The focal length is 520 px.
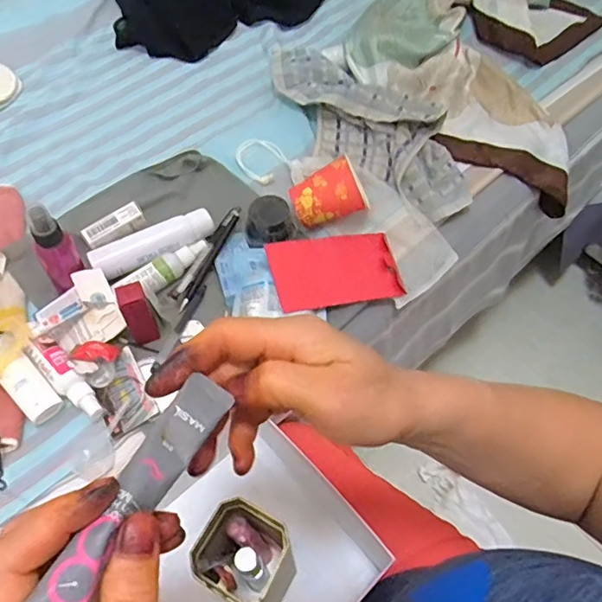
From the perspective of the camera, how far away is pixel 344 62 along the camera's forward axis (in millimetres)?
790

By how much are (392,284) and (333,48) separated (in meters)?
0.40

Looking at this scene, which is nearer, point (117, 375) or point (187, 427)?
point (187, 427)

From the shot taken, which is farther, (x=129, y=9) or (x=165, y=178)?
(x=129, y=9)

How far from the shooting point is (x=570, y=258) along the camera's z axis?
46.24 inches

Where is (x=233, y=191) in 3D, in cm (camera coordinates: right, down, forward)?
(-9.2, -14.8, 70.6)

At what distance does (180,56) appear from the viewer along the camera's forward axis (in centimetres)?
83.6

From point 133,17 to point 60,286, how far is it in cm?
52.2

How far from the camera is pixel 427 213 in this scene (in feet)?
2.22

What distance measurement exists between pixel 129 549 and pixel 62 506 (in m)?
0.03

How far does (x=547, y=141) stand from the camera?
757 mm

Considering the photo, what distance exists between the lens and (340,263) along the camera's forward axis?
61.6 cm

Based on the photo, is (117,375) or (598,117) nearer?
(117,375)

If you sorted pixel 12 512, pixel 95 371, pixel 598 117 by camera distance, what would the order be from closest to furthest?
1. pixel 12 512
2. pixel 95 371
3. pixel 598 117

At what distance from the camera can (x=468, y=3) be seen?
87.0cm

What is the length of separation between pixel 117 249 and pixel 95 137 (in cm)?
22.7

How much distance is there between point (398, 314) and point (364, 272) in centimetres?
7.3

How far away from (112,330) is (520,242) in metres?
0.65

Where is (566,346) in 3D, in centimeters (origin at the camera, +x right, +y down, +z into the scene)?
(59.6, 10.2, 117.1)

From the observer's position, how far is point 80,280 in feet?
1.85

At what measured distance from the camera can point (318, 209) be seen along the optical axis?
632 millimetres

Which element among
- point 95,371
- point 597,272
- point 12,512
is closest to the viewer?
point 12,512

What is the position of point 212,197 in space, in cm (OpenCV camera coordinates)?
(-12.0, -14.0, 70.9)
